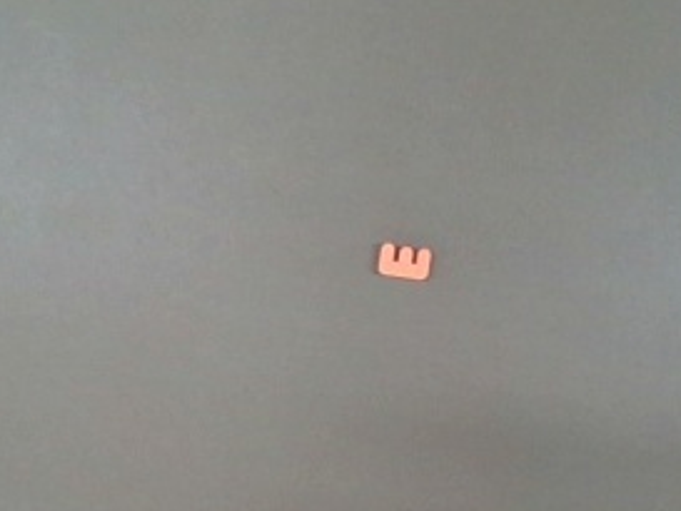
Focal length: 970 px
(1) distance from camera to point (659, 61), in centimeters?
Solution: 65.5 centimeters or so.
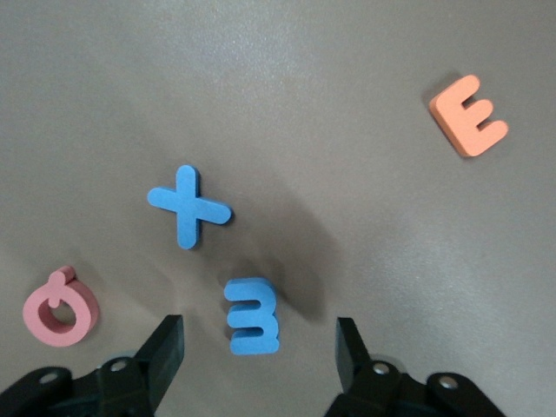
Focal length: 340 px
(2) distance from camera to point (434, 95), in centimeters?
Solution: 15.0 centimeters or so.
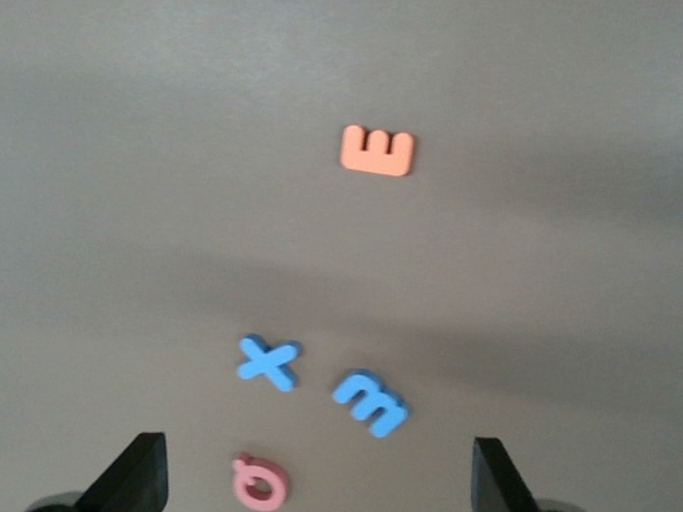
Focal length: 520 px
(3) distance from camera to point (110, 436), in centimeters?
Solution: 33.7 centimeters or so.
